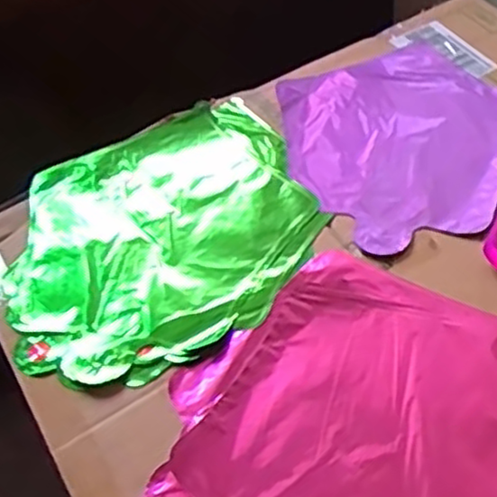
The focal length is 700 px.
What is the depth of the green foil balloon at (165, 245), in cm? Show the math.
Endpoints: (12, 357), (318, 202)
True span ≈ 27.0 cm
Apparent span = √((318 − 12)² + (357 − 202)²) = 343 px
Depth = focal length × true span ÷ apparent span = 700 × 27.0 ÷ 343 = 55.1 cm
